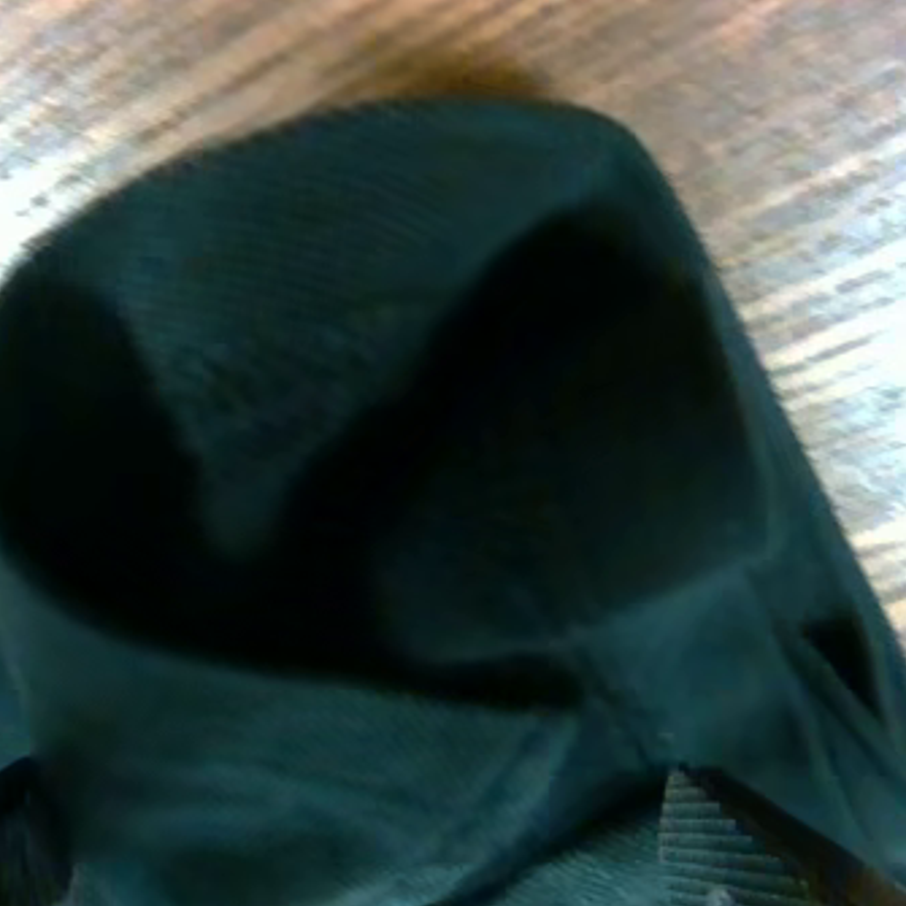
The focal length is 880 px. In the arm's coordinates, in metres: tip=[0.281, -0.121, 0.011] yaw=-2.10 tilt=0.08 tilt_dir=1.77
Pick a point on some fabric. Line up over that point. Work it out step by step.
Fabric: at (366, 523)
Spot straight below the gripper: (375, 703)
Error right in the image ≈ -0.002 m
Error up in the image ≈ 0.023 m
Image right, in the arm's axes = (cos(yaw), sin(yaw)) = (cos(-2.10), sin(-2.10)) = (-0.505, -0.863)
Image up, in the arm's axes = (-sin(yaw), cos(yaw)) = (0.863, -0.505)
Move = error right × image right + error up × image up = -0.002 × (-0.505, -0.863) + 0.023 × (0.863, -0.505) = (0.021, -0.010) m
New position = tip + move = (0.281, -0.121) + (0.021, -0.010) = (0.302, -0.131) m
Length of the move = √(0.021² + (-0.010)²) = 0.023 m
Already lined up (within 0.02 m)? 0.023 ≥ 0.02, so no
